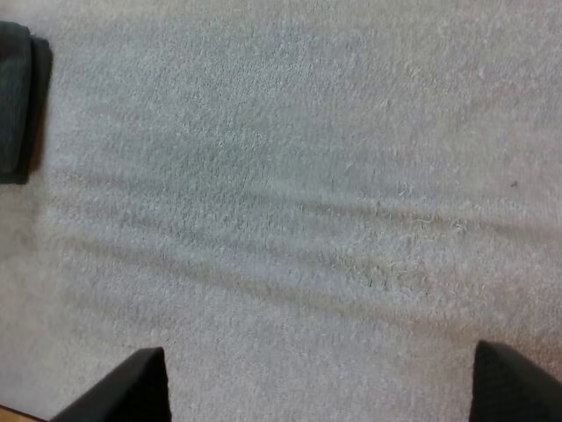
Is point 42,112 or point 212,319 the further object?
point 42,112

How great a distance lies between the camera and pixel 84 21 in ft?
1.809

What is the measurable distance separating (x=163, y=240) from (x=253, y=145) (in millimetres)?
113

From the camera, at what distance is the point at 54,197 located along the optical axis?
0.520m

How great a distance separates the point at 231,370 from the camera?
41.6cm

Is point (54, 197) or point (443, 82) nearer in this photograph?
point (443, 82)

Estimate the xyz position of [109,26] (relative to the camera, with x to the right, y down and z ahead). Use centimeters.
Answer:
(-17.7, -19.2, 53.6)

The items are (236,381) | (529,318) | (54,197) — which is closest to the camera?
(529,318)

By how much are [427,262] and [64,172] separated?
354mm

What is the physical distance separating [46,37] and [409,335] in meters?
0.475

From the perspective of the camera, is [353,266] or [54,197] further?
[54,197]

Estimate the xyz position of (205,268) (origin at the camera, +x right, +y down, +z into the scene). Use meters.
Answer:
(-0.068, 0.041, 0.442)

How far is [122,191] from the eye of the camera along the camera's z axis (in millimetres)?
490

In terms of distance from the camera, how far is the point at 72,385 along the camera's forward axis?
1.542ft

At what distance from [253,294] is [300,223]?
68 mm

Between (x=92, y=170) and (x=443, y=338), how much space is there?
348 millimetres

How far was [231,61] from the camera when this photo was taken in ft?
1.549

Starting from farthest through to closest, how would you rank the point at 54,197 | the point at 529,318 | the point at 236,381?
the point at 54,197
the point at 236,381
the point at 529,318

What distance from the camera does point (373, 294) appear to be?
385mm

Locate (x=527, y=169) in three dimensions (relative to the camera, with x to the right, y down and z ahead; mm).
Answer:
(158, -33, 354)

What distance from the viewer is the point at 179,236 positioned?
0.455 m

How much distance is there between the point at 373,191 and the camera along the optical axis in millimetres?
399

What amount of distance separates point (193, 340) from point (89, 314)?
11.0 cm
